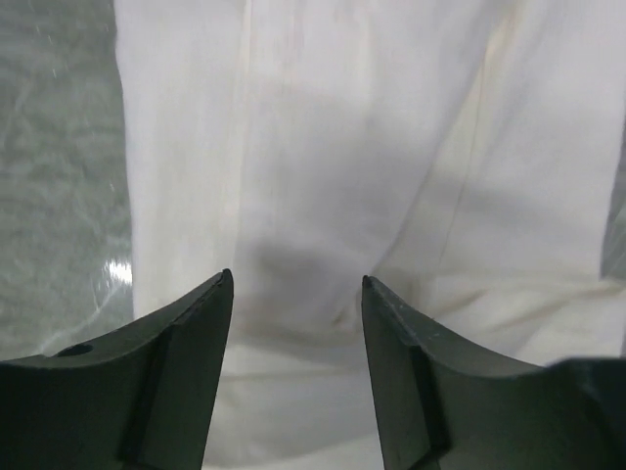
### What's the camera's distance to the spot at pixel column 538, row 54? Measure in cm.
18.4

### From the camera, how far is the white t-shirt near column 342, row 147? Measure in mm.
186

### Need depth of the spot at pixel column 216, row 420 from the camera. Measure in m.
0.206

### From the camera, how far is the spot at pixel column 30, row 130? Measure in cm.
17.9

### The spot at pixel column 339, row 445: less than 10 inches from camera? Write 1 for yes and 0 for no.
1

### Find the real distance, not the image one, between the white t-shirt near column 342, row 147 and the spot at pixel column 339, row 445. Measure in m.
0.158

